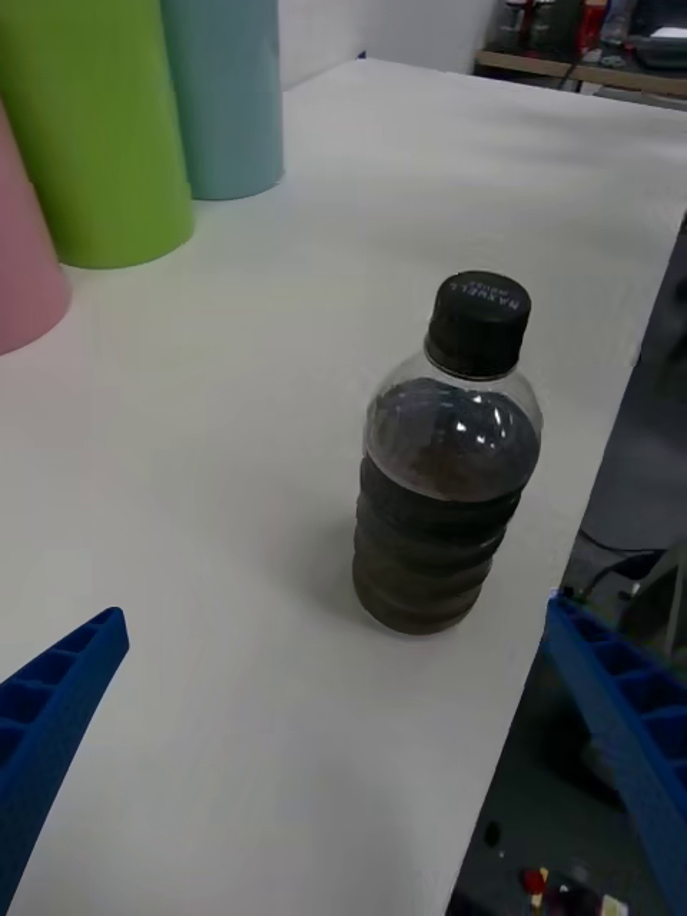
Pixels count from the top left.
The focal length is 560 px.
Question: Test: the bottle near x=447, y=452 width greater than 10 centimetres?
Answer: No

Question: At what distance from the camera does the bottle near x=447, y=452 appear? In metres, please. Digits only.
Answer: 0.198

